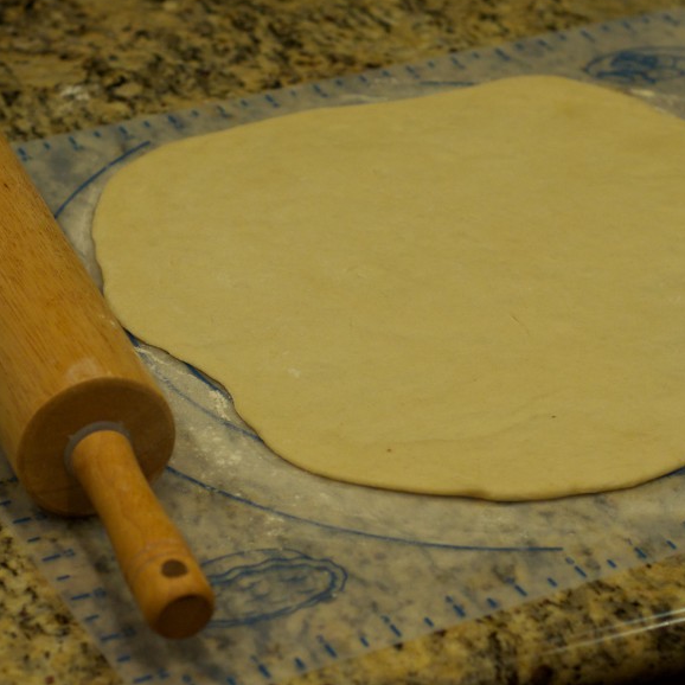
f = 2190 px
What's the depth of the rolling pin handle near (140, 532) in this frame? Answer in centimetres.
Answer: 82.5 cm
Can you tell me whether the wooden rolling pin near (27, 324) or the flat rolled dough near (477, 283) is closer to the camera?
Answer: The wooden rolling pin
